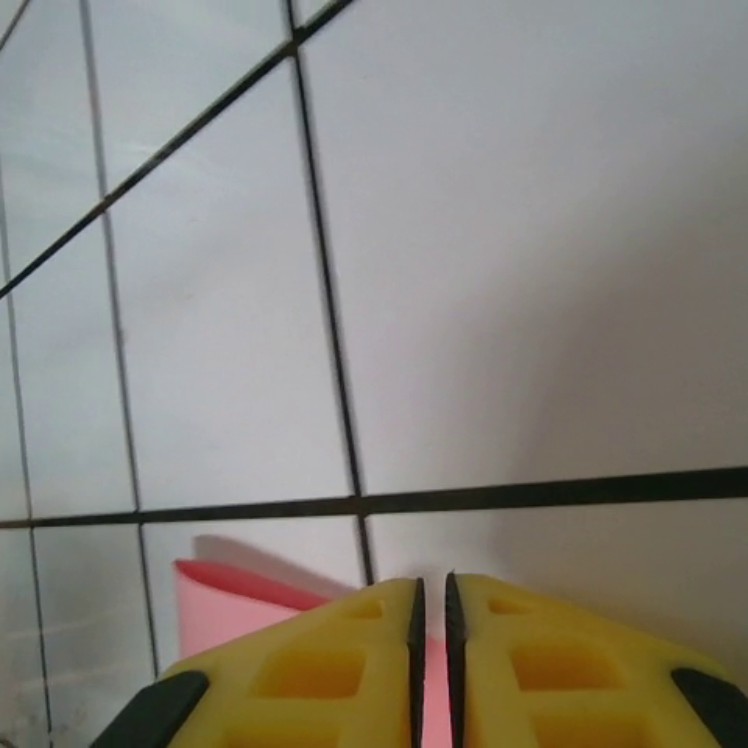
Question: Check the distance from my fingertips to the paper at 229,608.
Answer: 3.0 in

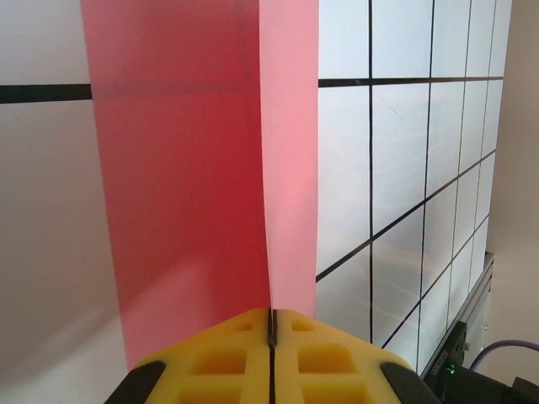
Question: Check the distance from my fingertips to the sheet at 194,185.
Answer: 2.1 in

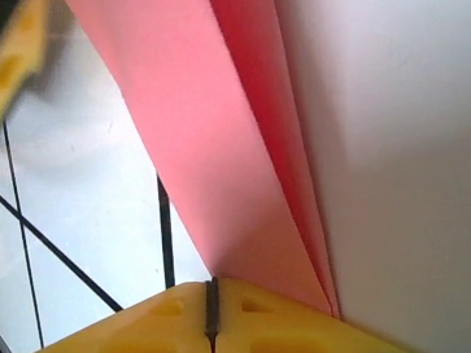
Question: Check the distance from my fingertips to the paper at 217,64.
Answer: 1.8 in

